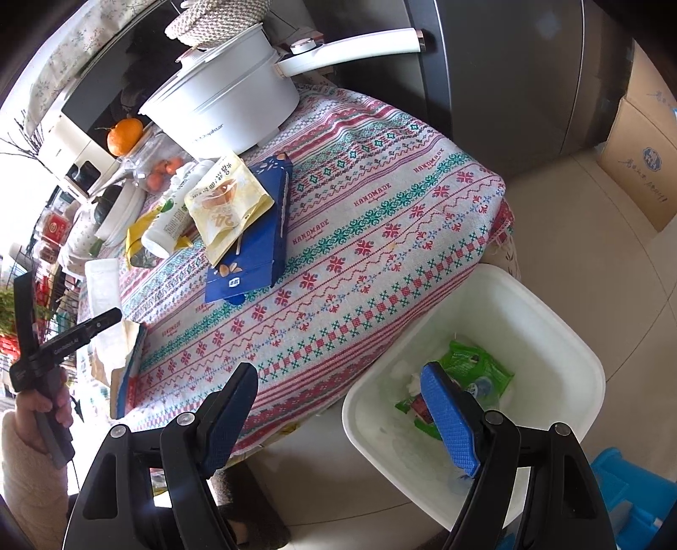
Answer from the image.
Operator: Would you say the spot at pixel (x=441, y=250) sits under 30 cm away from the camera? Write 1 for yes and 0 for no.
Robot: 1
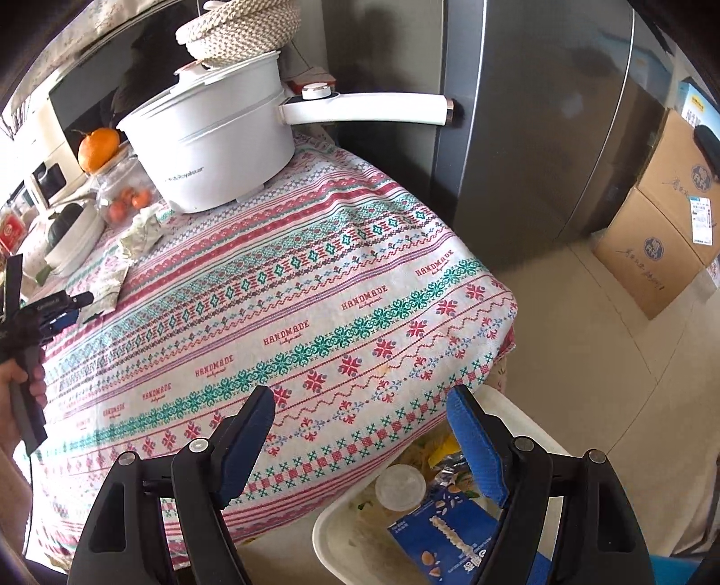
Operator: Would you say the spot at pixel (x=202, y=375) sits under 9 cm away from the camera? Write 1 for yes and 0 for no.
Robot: 0
